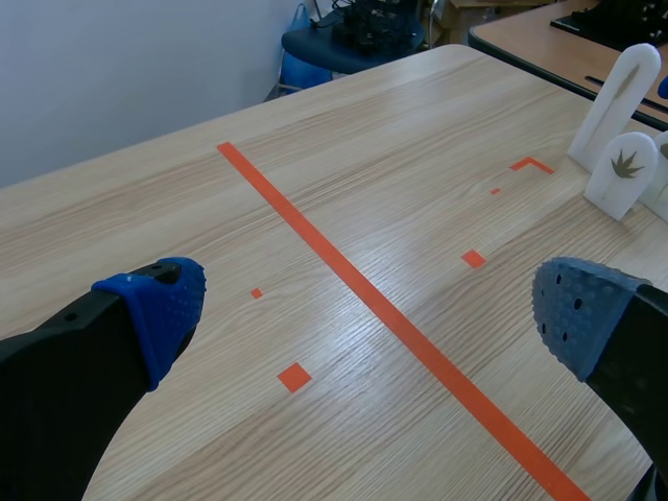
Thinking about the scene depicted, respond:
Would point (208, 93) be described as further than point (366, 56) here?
Yes

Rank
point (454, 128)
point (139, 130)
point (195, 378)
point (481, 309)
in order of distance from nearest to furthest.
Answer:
point (195, 378)
point (481, 309)
point (454, 128)
point (139, 130)

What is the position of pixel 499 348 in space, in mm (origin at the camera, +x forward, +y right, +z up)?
(350, 138, -77)

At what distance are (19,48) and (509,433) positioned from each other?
4.520ft

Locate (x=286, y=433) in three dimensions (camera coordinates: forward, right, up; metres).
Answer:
(0.297, -0.037, -0.127)

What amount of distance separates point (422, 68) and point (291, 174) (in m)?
0.368

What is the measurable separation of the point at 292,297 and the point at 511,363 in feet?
0.645

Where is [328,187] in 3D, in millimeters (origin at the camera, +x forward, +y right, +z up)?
(483, -11, 84)

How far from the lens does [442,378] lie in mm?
329

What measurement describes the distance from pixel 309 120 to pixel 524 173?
296 mm

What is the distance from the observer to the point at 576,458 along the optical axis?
0.292 m

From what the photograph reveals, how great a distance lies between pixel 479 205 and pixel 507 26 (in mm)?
594

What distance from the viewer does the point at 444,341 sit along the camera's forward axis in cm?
35.2

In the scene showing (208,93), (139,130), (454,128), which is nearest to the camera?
(454,128)

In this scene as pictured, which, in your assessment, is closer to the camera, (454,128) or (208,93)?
(454,128)

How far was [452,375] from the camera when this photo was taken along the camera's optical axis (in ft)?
1.086

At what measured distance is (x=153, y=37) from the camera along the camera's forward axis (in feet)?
4.245

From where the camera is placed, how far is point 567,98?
0.657 metres

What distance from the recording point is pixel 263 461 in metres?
0.283

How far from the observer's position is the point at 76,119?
1.214m

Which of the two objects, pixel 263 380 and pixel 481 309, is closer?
pixel 263 380

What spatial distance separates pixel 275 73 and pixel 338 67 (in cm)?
47.5

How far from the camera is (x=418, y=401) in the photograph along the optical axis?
31.6cm
